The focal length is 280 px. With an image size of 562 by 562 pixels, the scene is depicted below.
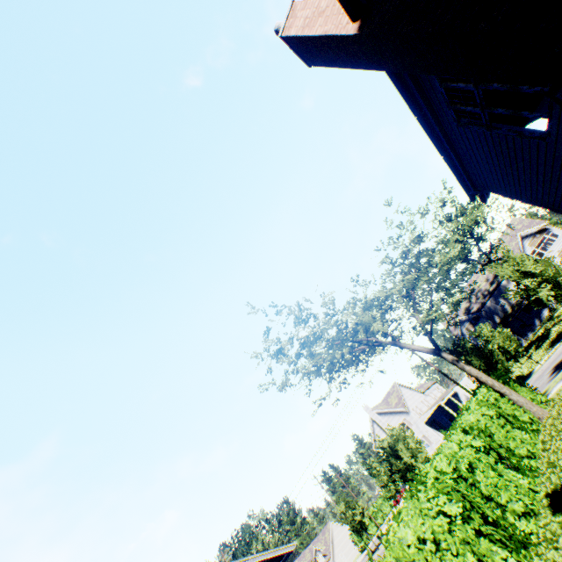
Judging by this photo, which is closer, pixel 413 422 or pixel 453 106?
pixel 453 106

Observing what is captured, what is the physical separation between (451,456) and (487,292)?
45.8 metres

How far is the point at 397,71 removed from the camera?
5.00m

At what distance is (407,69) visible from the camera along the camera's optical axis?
4816mm

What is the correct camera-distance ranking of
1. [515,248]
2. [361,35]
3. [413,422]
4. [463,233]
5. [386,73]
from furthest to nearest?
[413,422] → [515,248] → [463,233] → [386,73] → [361,35]

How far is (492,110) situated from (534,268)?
1883 cm

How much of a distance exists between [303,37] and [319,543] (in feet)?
285

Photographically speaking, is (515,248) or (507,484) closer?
(507,484)

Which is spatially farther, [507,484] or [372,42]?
[507,484]

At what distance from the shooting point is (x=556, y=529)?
6355mm

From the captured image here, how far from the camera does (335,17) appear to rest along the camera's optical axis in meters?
4.80

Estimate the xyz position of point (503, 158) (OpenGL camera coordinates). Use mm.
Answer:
(6362, 3501, -8031)

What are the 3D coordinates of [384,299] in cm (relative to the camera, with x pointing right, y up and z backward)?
(687, -126, -1872)

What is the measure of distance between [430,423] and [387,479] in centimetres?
1570

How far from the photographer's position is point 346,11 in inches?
171

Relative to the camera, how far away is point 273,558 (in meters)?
12.5

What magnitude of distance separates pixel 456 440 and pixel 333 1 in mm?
12335

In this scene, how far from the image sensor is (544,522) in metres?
6.83

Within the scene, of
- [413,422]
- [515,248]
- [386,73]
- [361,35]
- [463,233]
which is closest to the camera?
[361,35]

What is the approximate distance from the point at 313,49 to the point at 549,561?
1136 cm

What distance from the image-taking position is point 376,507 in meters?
62.3

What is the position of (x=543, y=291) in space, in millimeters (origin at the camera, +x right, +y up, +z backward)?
(17520, -673, -18719)

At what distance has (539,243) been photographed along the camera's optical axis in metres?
50.5
